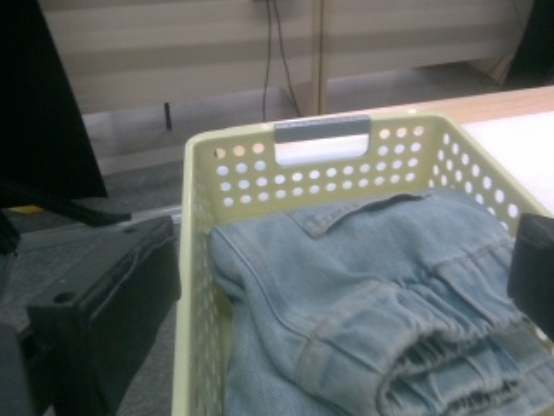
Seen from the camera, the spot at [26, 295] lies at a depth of 110.7 cm.
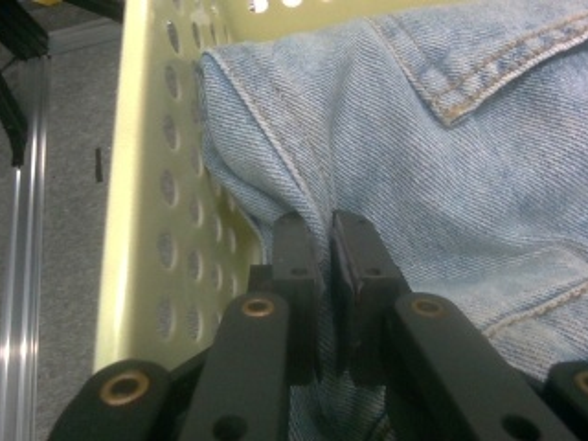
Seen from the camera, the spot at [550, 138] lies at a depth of 9.0 cm.
